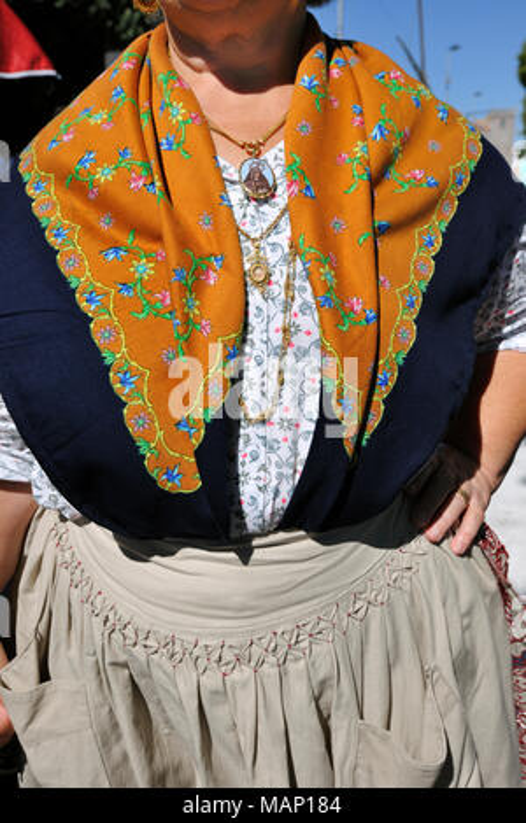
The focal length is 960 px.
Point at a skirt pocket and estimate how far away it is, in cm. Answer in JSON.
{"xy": [397, 755], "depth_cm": 98.2}
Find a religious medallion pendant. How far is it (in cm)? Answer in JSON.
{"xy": [258, 270], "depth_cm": 91.0}
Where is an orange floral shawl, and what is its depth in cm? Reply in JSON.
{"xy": [191, 246], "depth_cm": 88.3}
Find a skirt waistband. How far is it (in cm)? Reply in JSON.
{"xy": [232, 573], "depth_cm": 94.0}
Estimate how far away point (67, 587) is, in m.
1.031
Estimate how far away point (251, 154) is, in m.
0.938
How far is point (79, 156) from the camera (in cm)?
90.0
